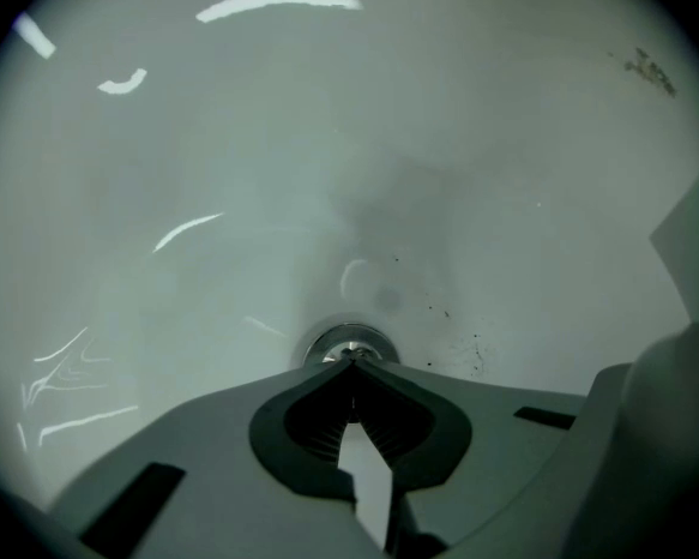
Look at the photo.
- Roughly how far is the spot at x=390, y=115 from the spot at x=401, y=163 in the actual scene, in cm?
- Taking depth into account, the spot at x=390, y=115 and the spot at x=401, y=163 are 8.7cm apart.
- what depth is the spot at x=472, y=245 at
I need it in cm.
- The z-distance from the camera to the spot at x=472, y=245 is 23.2cm.
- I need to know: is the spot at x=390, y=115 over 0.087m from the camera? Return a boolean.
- True
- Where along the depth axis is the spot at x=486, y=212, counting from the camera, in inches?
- From where the picture was taken, the spot at x=486, y=212 is about 9.2in away.
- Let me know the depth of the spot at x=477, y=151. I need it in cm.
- The spot at x=477, y=151 has a depth from the camera of 22.9cm.
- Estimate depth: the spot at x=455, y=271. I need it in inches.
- The spot at x=455, y=271 sits 9.1in from the camera.
